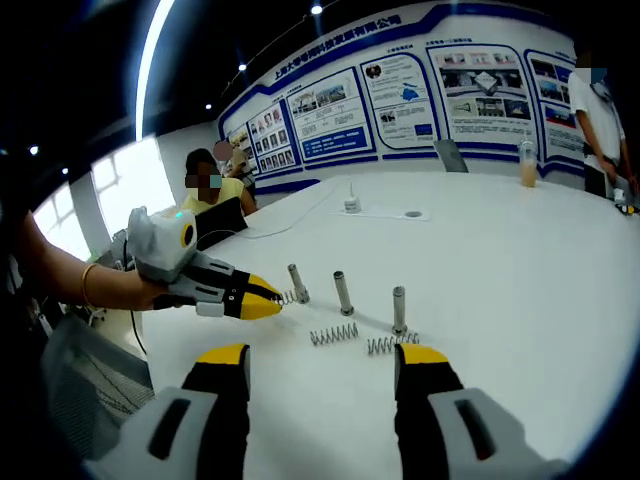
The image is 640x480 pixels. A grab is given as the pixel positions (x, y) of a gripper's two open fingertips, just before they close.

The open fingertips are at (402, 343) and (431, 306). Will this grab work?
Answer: No

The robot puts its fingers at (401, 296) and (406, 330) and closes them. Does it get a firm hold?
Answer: Yes

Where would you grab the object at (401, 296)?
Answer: [[380, 321], [417, 304]]

